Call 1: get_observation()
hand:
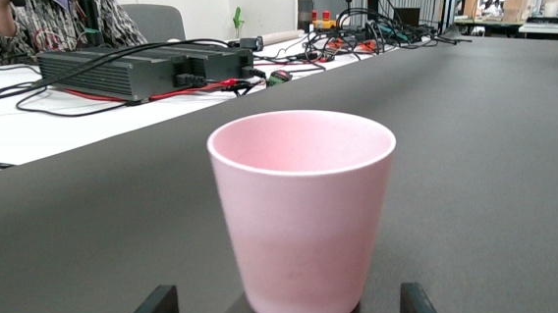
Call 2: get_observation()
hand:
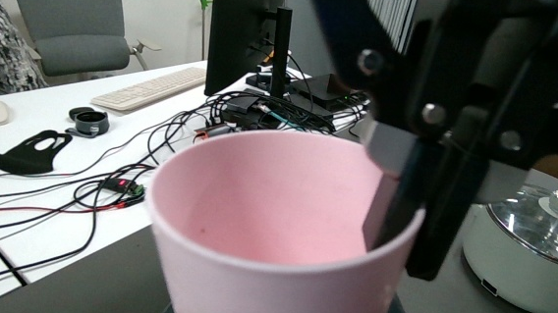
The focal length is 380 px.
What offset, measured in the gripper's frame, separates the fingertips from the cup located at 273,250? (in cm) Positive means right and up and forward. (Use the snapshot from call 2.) -0.6, +2.9, -0.9
